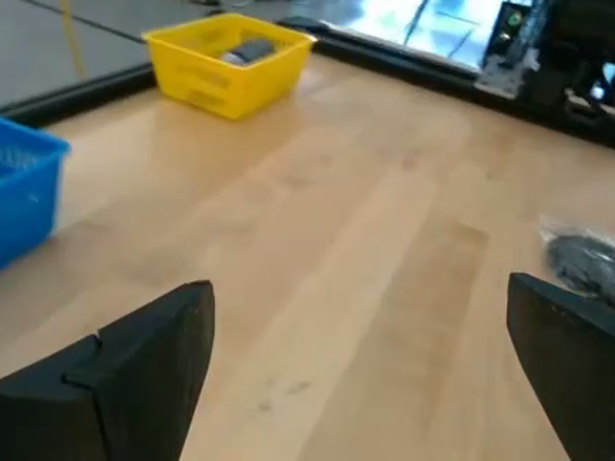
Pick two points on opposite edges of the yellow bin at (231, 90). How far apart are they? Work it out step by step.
True size ≈ 16.0 cm
Edges: (146, 39), (295, 85)
Apparent size = √((295 − 146)² + (85 − 39)²) = 156 px
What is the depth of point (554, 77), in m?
0.539
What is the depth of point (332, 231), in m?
0.326
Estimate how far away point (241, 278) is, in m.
0.275
